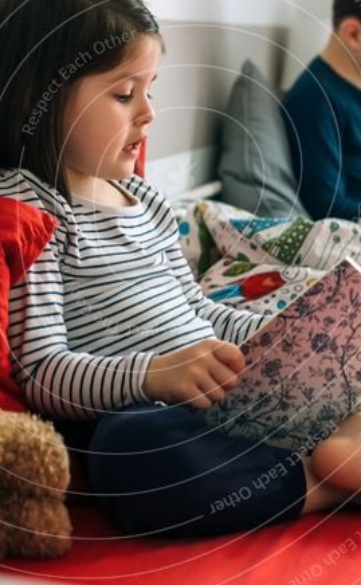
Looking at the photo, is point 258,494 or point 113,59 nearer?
point 258,494

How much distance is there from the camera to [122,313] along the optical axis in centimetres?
117

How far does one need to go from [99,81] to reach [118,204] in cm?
17

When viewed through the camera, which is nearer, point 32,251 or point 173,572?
point 173,572

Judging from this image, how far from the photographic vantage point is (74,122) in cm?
116

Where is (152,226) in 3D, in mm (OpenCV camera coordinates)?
(-32, -75, 1297)

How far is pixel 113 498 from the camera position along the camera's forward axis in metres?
0.98

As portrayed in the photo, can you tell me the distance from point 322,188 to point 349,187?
0.11 meters

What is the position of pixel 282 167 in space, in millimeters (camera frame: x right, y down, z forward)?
(178, -218, 1984)

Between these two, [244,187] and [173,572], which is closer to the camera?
[173,572]

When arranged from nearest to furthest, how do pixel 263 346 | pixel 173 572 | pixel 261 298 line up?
pixel 173 572 → pixel 263 346 → pixel 261 298

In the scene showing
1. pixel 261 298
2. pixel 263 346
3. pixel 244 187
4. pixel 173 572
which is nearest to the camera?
pixel 173 572

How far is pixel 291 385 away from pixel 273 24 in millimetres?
1399

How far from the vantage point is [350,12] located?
2069 millimetres

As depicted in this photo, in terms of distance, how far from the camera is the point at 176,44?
68.9 inches

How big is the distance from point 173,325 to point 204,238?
41 cm

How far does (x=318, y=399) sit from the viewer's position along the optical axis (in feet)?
3.40

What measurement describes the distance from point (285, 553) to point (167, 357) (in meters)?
0.21

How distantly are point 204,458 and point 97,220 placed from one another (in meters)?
0.35

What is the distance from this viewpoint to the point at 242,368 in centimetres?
102

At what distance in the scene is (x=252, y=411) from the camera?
41.0 inches

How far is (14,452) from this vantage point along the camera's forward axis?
3.03 ft

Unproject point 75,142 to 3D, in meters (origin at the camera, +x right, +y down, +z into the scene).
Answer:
(-0.11, -0.15, 1.17)
